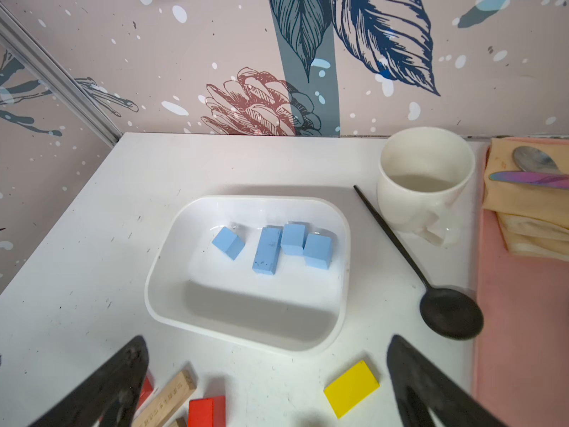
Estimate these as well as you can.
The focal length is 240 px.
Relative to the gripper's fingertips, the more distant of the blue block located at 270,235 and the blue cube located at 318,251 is the blue block.
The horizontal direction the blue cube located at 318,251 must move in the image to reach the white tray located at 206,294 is left.
